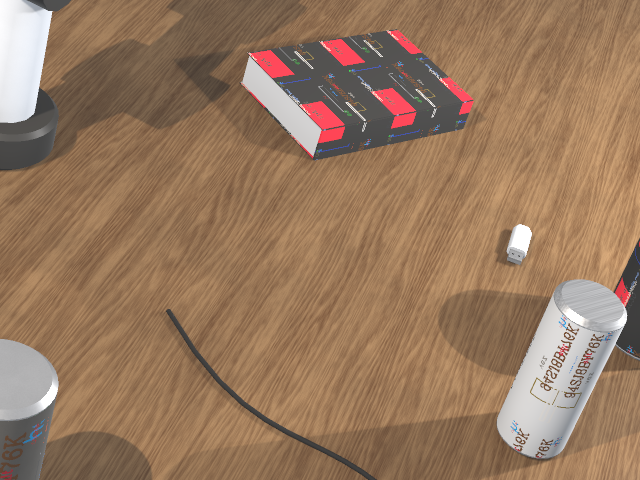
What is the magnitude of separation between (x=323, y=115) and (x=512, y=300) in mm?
235

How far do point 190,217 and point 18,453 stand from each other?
0.392 meters

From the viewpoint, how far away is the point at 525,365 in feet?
3.709

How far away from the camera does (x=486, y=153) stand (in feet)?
4.804

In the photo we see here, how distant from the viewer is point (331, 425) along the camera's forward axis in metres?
1.133

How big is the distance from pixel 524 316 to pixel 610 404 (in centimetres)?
10.6

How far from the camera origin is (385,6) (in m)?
1.634

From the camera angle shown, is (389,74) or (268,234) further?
(389,74)

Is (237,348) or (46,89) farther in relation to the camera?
(46,89)

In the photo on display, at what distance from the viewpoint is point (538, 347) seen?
3.651ft

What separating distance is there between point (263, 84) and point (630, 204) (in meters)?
0.352

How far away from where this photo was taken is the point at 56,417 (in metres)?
1.071

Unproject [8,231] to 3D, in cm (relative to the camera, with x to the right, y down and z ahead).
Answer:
(-23.6, -0.6, 120.8)

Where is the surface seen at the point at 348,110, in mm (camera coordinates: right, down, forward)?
(25, -114, 1399)

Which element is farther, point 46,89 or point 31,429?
point 46,89

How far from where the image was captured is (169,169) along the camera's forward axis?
132.1 cm

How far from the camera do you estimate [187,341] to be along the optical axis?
115.8cm

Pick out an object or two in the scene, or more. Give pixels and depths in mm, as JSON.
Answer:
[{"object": "plug", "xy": [518, 243], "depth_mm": 1347}]
